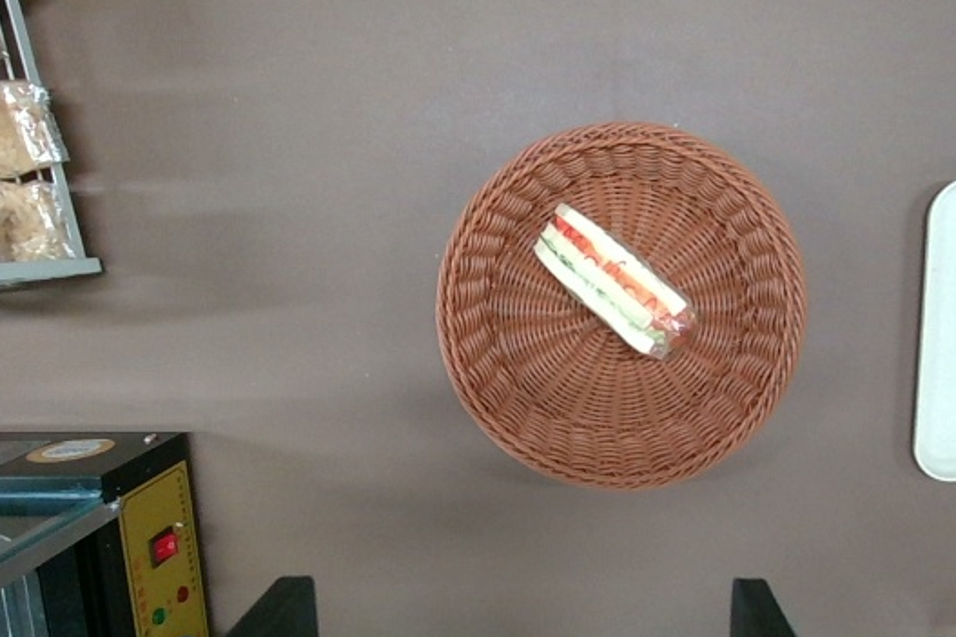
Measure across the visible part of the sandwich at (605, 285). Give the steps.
Physical size ≈ 5.0 cm
Edge pixels: (587, 307), (633, 255)
Apparent size = √((633 − 587)² + (307 − 255)²) = 69 px
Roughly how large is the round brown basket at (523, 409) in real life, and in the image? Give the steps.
Physical size ≈ 29.1 cm
Edge pixels: (438, 284), (802, 325)
Apparent size = √((802 − 438)² + (325 − 284)²) = 366 px
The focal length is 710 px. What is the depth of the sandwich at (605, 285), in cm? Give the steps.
Distance = focal length × physical size / apparent size = 710 × 5.0 / 69 = 51.4 cm
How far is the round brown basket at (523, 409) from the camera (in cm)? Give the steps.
Distance = focal length × physical size / apparent size = 710 × 29.1 / 366 = 56.5 cm
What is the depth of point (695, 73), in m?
0.576
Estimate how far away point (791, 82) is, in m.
0.575
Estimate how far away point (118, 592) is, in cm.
55.0
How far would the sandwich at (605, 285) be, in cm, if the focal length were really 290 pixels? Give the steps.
Distance = focal length × physical size / apparent size = 290 × 5.0 / 69 = 21.0 cm
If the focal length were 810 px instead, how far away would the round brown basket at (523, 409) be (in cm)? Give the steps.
Distance = focal length × physical size / apparent size = 810 × 29.1 / 366 = 64.4 cm
